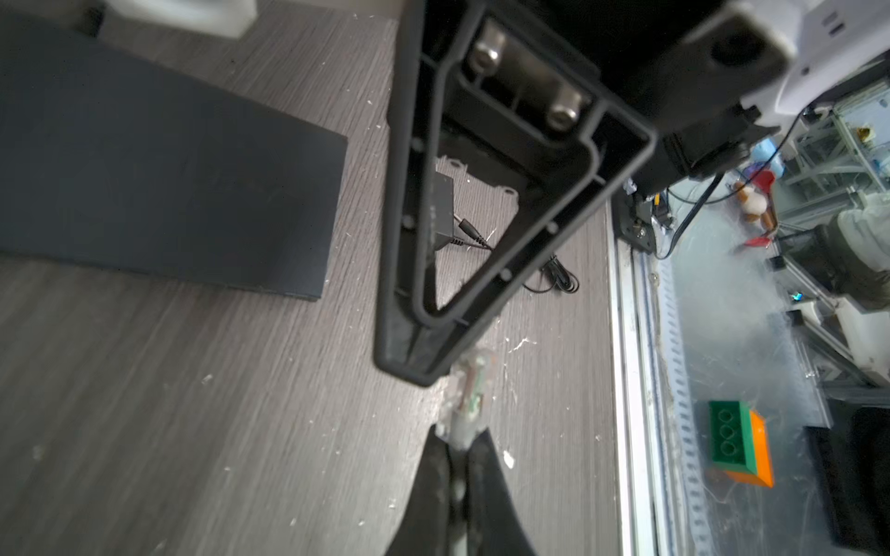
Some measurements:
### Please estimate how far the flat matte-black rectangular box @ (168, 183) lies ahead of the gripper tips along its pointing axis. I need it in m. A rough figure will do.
0.09 metres

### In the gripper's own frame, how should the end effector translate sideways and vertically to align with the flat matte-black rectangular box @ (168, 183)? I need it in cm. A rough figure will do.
left 13 centimetres / up 5 centimetres

